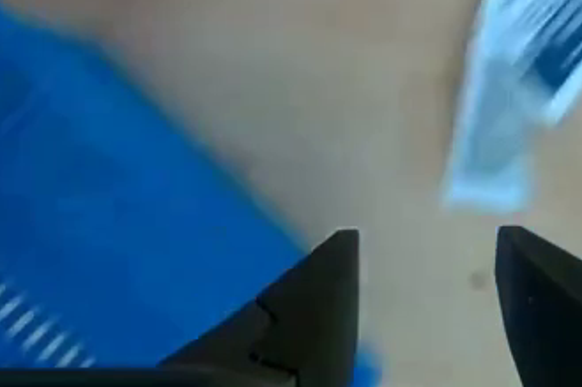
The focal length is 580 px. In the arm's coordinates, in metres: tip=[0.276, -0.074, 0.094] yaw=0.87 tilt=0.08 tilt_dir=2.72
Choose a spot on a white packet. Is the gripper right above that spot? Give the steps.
White packet: at (531, 62)
Going straight down, the gripper lands at: (405, 126)
Error right in the image ≈ 0.042 m
Error up in the image ≈ 0.023 m
Image right, in the arm's axes = (cos(yaw), sin(yaw)) = (cos(0.87), sin(0.87)) = (0.645, 0.764)
Image up, in the arm's axes = (-sin(yaw), cos(yaw)) = (-0.764, 0.645)
Move = error right * image right + error up * image up = 0.042 * (0.645, 0.764) + 0.023 * (-0.764, 0.645) = (0.010, 0.047) m
Target = tip + move = (0.276, -0.074) + (0.010, 0.047) = (0.286, -0.027) m
Length of the move = sqrt(0.010^2 + 0.047^2) = 0.048 m
Lined up (within 0.02 m)? 0.048 >= 0.02, so no
